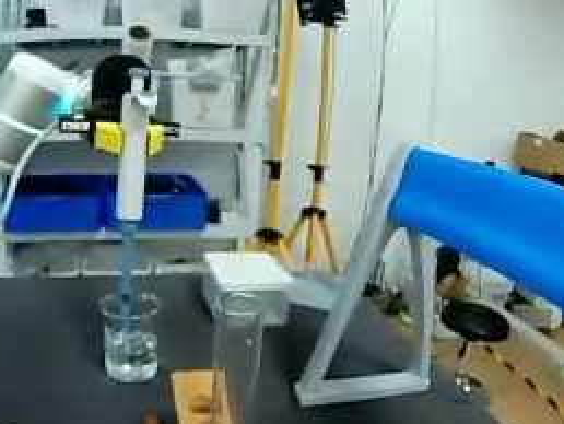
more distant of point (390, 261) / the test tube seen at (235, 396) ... Point (390, 261).
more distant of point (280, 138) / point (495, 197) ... Point (280, 138).
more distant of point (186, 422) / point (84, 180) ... Point (84, 180).
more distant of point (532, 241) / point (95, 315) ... Point (95, 315).
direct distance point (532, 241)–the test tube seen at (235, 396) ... 208 millimeters.
